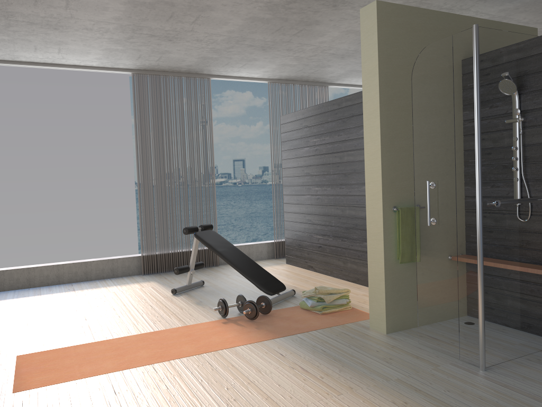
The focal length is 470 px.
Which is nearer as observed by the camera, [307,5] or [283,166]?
[307,5]

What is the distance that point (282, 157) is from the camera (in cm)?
677

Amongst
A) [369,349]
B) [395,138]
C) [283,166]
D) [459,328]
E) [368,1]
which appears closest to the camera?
[459,328]

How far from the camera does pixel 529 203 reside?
3.01 m

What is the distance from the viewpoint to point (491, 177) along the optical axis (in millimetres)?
2846

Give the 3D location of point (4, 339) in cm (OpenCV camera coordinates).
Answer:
(-218, 111, 384)

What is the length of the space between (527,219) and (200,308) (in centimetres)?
296

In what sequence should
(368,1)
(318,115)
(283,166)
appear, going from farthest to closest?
(283,166)
(318,115)
(368,1)

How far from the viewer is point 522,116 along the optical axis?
2.96 m

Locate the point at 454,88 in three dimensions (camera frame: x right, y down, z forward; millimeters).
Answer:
(1144, -716, 2918)

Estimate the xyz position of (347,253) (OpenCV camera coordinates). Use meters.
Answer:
(0.89, 0.58, 5.49)

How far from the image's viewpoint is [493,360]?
2.89m

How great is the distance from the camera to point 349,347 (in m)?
3.34

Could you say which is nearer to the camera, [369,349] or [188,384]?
[188,384]

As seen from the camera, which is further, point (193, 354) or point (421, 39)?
point (421, 39)

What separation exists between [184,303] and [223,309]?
752 millimetres

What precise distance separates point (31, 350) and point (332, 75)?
5.40 metres

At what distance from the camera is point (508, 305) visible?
9.65 ft

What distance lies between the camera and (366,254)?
5169mm

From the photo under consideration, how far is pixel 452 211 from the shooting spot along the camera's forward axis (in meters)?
2.99

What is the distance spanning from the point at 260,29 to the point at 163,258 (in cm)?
335

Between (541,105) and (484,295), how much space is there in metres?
1.29

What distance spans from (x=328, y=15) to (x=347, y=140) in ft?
4.69
